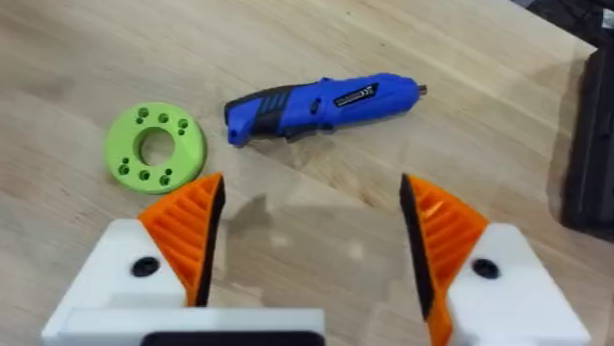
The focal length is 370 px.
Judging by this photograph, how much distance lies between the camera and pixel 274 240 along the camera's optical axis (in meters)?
0.376

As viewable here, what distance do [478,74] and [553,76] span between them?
0.341ft

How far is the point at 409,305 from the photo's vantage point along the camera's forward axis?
1.272 feet

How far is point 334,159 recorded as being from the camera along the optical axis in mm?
397

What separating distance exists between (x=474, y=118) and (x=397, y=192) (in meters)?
0.134

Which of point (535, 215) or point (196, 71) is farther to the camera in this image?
point (535, 215)

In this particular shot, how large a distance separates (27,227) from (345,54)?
0.365 m

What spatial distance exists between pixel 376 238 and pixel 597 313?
279 millimetres

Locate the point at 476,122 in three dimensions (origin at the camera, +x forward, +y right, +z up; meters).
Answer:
(0.430, 0.201, 0.060)

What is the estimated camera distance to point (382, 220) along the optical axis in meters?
0.396

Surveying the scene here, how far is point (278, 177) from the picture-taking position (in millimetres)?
385

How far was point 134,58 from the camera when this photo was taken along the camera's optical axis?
0.379 m

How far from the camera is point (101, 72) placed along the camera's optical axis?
37.3 cm

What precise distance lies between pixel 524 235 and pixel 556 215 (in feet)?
0.163

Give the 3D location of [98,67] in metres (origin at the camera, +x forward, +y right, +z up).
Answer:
(0.373, -0.212, 0.107)

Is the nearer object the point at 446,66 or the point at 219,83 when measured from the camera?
the point at 219,83

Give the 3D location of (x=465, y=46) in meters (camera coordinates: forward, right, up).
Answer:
(0.441, 0.194, 0.154)

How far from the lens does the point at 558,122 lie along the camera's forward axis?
44.7cm

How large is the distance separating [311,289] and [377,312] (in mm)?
74

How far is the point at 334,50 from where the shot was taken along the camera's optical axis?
1.362 ft
